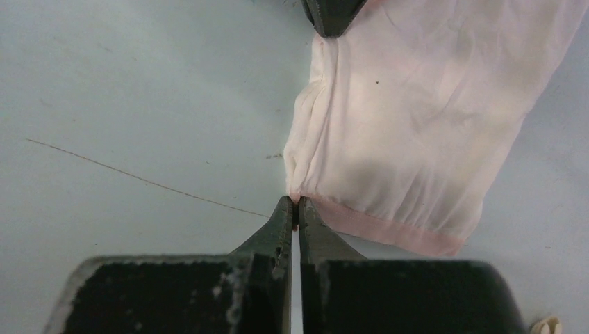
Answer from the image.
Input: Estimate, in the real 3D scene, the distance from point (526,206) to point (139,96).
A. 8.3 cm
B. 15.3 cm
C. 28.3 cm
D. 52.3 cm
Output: C. 28.3 cm
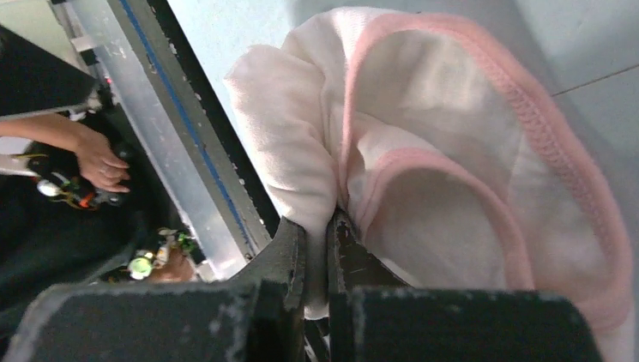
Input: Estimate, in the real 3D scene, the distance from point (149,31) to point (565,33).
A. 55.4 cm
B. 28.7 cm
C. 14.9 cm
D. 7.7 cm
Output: B. 28.7 cm
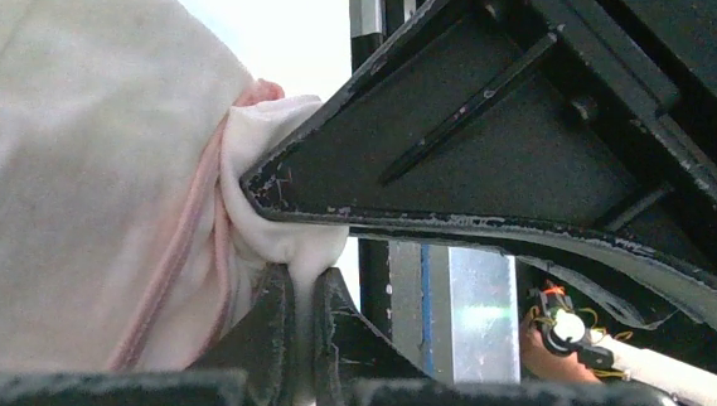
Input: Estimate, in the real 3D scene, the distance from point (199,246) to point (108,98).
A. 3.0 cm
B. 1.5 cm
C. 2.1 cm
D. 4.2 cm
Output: D. 4.2 cm
